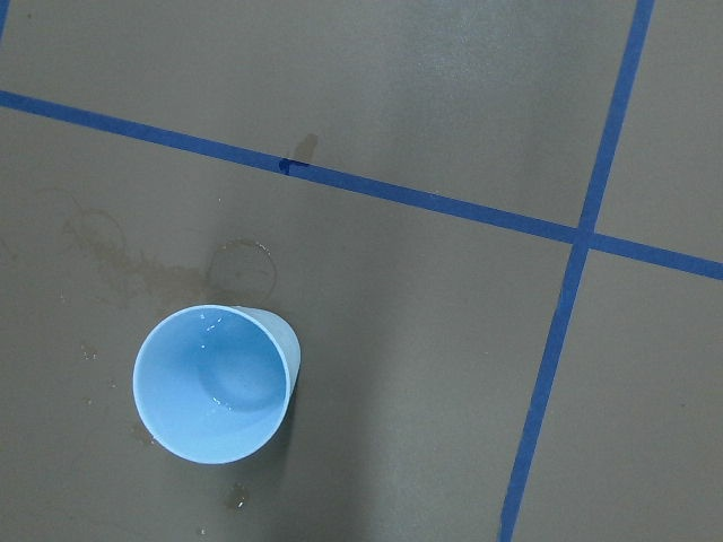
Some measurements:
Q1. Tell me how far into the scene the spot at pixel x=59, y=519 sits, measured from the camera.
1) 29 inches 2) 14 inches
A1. 2) 14 inches

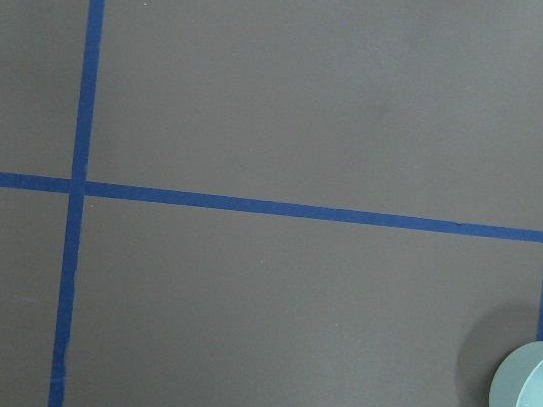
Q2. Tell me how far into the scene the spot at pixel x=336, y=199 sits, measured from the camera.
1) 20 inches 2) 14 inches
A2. 2) 14 inches

